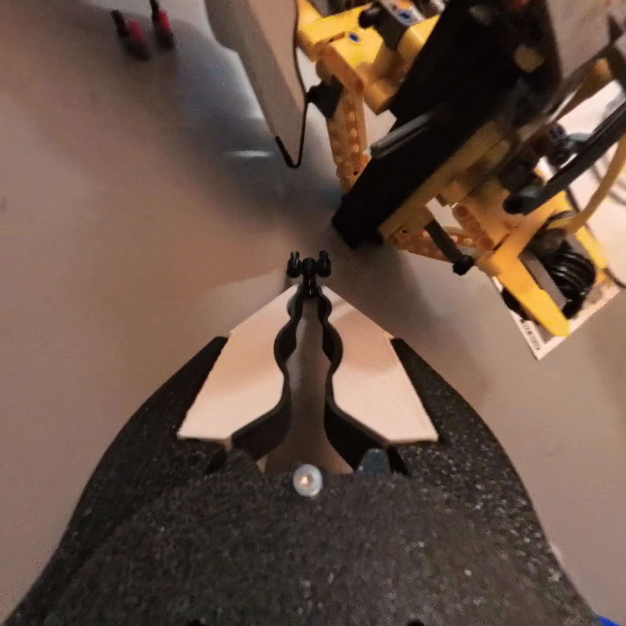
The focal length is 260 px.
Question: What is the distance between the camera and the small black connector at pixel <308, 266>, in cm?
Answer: I'd say 14.5 centimetres.

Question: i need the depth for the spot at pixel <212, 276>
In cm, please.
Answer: Roughly 14.4 centimetres.

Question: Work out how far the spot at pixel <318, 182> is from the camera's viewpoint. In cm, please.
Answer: The depth is 17.4 centimetres.

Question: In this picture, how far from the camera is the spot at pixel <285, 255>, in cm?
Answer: Its depth is about 15.8 centimetres.

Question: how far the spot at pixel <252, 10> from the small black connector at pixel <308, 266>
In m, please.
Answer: roughly 0.096 metres

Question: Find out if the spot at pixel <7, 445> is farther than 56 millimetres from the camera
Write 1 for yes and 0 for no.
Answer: 1

